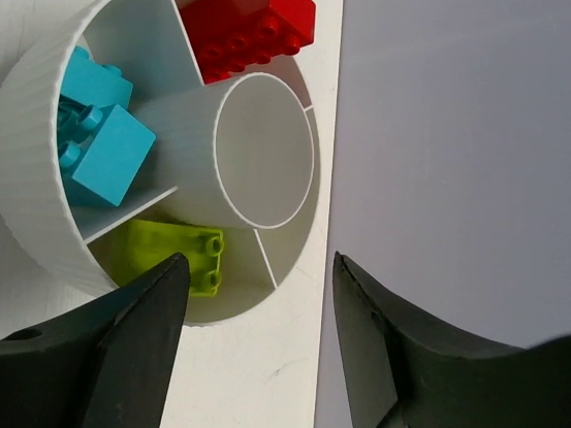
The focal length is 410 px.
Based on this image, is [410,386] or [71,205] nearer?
[410,386]

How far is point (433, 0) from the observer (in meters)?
0.37

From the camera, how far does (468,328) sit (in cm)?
32.9

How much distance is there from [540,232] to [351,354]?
261 millimetres

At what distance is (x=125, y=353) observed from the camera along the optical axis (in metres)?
0.09

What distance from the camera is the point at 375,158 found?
1.290 feet

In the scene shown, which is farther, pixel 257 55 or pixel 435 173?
pixel 435 173

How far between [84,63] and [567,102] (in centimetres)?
32.4

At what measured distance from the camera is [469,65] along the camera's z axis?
0.35 meters

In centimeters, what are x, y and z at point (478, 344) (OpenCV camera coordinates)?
(3.4, 2.3, 7.1)

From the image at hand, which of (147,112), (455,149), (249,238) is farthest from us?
(455,149)

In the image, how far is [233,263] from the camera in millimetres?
204

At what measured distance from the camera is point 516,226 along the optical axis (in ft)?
1.03

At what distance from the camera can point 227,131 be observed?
0.614 ft

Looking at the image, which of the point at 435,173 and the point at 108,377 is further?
the point at 435,173

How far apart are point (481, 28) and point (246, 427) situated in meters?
0.39

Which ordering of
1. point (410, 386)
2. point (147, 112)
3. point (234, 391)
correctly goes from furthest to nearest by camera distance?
point (234, 391), point (147, 112), point (410, 386)

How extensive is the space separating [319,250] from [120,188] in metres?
0.28

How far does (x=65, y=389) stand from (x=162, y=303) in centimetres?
5.3

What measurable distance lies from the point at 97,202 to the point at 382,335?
0.11 m

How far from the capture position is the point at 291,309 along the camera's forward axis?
371mm

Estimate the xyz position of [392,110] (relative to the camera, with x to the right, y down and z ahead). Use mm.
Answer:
(102, -98, 386)

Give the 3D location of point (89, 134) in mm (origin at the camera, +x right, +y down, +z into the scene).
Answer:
(-68, -27, 137)
